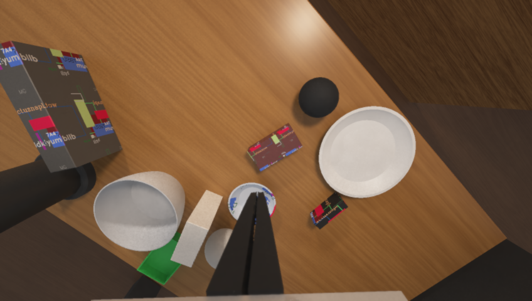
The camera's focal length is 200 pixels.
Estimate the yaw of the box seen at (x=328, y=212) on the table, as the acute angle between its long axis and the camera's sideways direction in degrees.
45 deg
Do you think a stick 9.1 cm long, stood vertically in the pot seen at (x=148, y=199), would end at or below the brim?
no
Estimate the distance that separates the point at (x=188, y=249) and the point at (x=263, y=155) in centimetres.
17.4 cm
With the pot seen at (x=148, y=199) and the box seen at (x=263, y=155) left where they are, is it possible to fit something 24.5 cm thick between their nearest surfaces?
no
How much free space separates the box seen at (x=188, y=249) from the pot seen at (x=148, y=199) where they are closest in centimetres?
1.2 cm
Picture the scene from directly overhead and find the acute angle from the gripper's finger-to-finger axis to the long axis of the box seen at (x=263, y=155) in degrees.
30 deg
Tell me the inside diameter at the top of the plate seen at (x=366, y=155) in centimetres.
14.6 cm
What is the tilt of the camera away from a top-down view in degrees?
16 deg
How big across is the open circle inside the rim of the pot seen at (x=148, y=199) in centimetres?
12.1 cm
